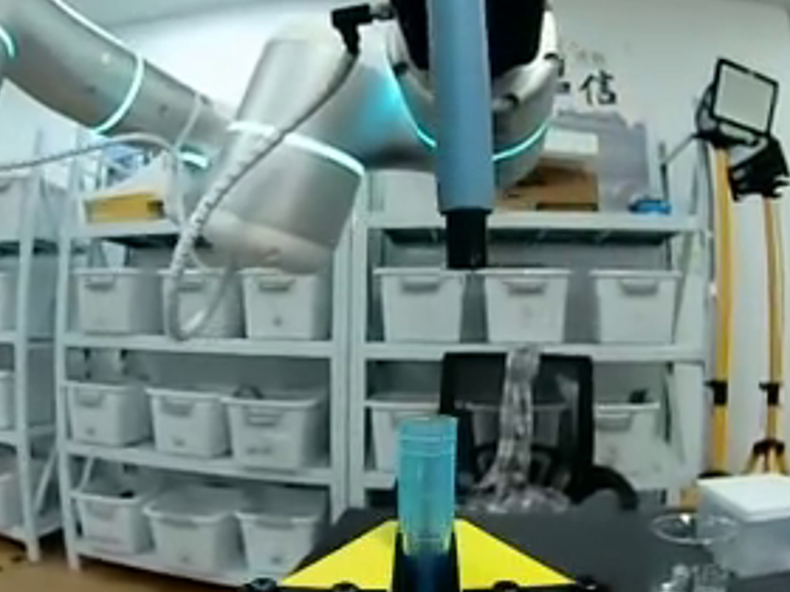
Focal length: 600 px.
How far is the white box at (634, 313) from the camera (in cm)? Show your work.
Actual size ≈ 22.3 cm
Edges: (634, 272), (634, 342)
Apparent size = 342 - 272 = 70 px
Distance = focal length · actual size / apparent size = 600 · 22.3 / 70 = 191.1 cm
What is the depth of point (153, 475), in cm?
227.0
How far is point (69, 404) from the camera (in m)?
1.953
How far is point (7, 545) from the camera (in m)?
1.996
